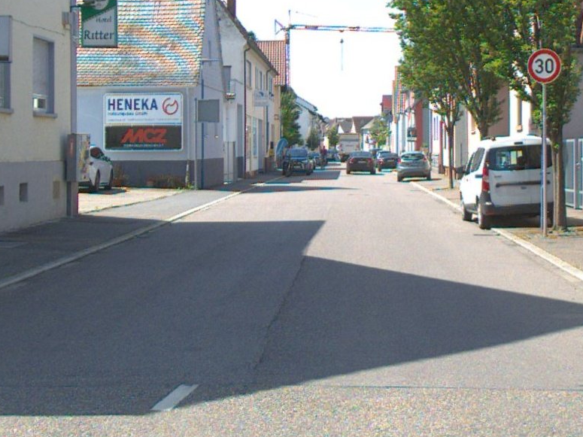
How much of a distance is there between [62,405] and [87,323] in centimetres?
369

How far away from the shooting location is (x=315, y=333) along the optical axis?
34.0ft

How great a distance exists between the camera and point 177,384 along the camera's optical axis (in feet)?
27.1

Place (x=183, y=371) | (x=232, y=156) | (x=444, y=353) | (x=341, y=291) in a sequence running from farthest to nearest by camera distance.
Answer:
(x=232, y=156) → (x=341, y=291) → (x=444, y=353) → (x=183, y=371)

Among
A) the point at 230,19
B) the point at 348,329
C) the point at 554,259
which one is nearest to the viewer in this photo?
the point at 348,329

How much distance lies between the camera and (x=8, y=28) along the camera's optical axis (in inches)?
823

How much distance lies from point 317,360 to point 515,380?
1507 millimetres

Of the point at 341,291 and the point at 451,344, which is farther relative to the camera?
the point at 341,291

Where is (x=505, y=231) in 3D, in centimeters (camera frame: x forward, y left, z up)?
(2340, -409, -23)

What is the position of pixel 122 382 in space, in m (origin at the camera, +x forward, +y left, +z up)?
(8.39, 1.16, -1.07)

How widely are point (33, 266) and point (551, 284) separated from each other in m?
7.02

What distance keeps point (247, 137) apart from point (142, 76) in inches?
867

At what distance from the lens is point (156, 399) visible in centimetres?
771

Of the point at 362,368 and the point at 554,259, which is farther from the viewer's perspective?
the point at 554,259

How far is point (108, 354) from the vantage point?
31.3 ft

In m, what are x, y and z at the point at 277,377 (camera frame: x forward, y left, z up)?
(8.51, 0.10, -1.05)

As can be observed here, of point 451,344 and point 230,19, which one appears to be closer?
point 451,344

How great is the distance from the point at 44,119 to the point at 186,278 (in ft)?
37.6

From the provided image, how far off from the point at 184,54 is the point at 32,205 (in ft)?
78.5

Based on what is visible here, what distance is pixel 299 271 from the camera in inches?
619

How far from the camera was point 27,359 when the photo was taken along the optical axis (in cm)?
935

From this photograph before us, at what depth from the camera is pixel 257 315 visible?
1158 centimetres

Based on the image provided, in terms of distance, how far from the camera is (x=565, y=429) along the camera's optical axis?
7.09 metres
